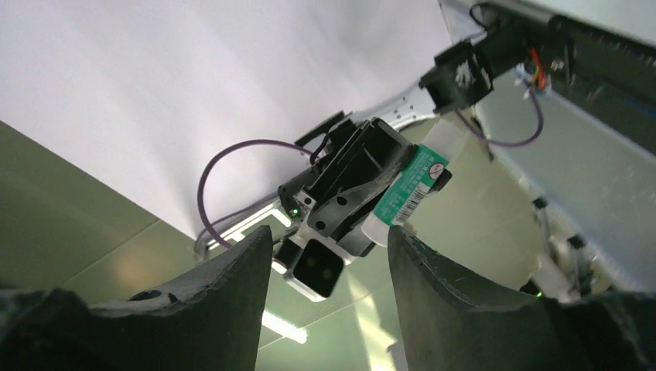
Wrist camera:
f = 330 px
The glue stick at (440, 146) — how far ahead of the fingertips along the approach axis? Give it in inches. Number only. 2
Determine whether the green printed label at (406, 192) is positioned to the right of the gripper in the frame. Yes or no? Yes.
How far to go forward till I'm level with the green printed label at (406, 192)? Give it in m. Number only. 0.03
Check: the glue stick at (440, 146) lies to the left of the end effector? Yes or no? No.
